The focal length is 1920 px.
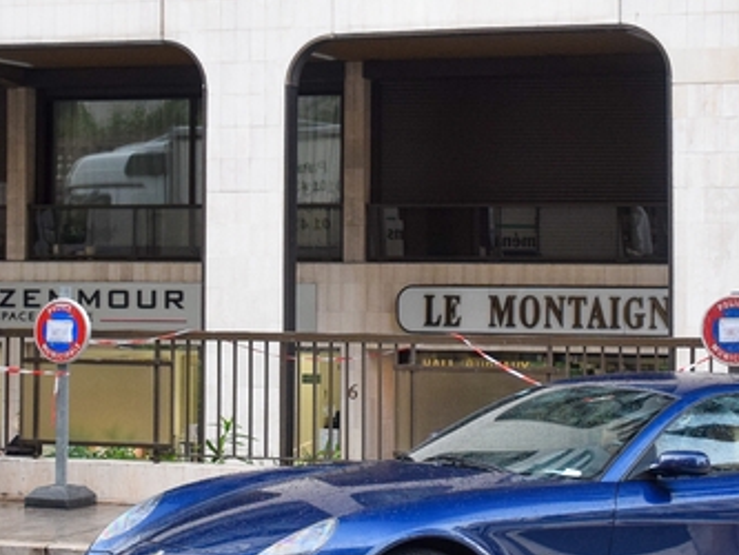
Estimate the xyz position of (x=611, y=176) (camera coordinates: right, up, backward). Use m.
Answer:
(3.03, 1.26, -24.01)

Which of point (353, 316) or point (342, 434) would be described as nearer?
point (342, 434)

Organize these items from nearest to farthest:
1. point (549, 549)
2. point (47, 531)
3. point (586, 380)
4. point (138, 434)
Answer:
point (549, 549) < point (586, 380) < point (47, 531) < point (138, 434)

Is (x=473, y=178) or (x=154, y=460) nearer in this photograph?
(x=154, y=460)

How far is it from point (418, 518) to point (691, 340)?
23.8ft

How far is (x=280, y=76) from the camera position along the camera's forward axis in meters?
19.4

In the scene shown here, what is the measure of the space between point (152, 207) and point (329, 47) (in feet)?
15.3

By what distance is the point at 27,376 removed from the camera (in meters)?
14.7

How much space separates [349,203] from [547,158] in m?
2.59

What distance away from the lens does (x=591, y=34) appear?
21.7 m

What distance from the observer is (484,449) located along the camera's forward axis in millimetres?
8229

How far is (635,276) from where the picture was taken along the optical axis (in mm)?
23738

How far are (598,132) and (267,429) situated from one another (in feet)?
36.2

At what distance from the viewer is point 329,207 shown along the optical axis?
24.9 m

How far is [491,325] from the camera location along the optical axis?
24.0 meters

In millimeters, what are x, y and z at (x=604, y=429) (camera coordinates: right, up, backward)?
(988, -638, -8028)

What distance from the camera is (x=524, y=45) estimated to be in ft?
74.0

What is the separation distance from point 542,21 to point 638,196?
5.62 metres

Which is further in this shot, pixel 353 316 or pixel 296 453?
pixel 353 316

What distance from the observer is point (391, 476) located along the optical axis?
25.7 ft

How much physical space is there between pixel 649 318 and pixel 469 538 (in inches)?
657

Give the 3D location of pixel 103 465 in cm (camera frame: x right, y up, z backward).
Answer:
(-197, -139, -1416)

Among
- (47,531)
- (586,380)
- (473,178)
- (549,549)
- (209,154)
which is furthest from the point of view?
(473,178)
